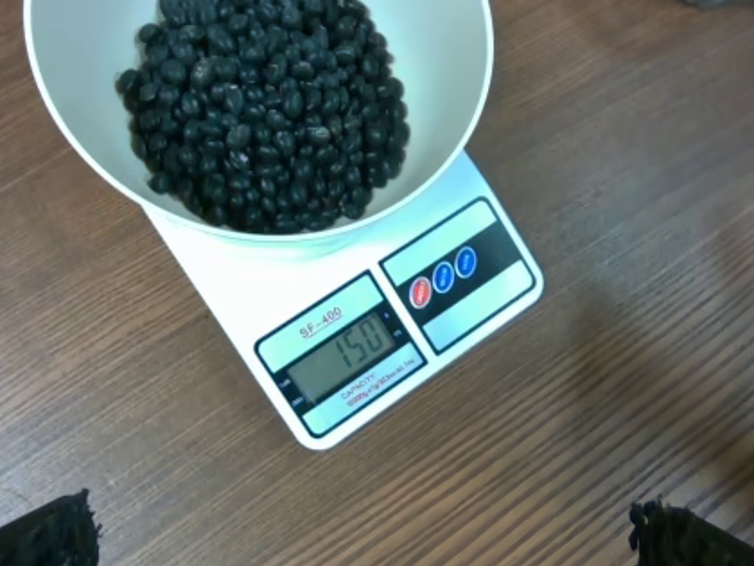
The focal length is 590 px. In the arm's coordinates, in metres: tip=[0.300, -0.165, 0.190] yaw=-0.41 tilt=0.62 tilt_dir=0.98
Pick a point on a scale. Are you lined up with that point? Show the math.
Scale: at (352, 320)
Going straight down, the gripper lands at: (328, 452)
Offset right in the picture ≈ 0.010 m
Offset up in the picture ≈ 0.063 m
Picture right, in the arm's axes = (cos(yaw), sin(yaw)) = (cos(-0.41), sin(-0.41)) = (0.917, -0.399)
Picture up, in the arm's axes = (-sin(yaw), cos(yaw)) = (0.399, 0.917)
Move = offset right · picture right + offset up · picture up = 0.010 · (0.917, -0.399) + 0.063 · (0.399, 0.917) = (0.034, 0.054) m
Target = tip + move = (0.300, -0.165) + (0.034, 0.054) = (0.334, -0.111) m
Length of the move = √(0.034² + 0.054²) = 0.064 m
Lined up (within 0.02 m)? 0.064 ≥ 0.02, so no
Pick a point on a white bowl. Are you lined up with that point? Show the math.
White bowl: at (78, 29)
Going straight down, the gripper lands at: (328, 452)
Offset right in the picture ≈ -0.103 m
Offset up in the picture ≈ 0.164 m
Picture right, in the arm's axes = (cos(yaw), sin(yaw)) = (cos(-0.41), sin(-0.41)) = (0.917, -0.399)
Picture up, in the arm's axes = (-sin(yaw), cos(yaw)) = (0.399, 0.917)
Move = offset right · picture right + offset up · picture up = -0.103 · (0.917, -0.399) + 0.164 · (0.399, 0.917) = (-0.029, 0.191) m
Target = tip + move = (0.300, -0.165) + (-0.029, 0.191) = (0.271, 0.026) m
Length of the move = √((-0.029)² + 0.191²) = 0.193 m
Lined up (within 0.02 m)? 0.193 ≥ 0.02, so no
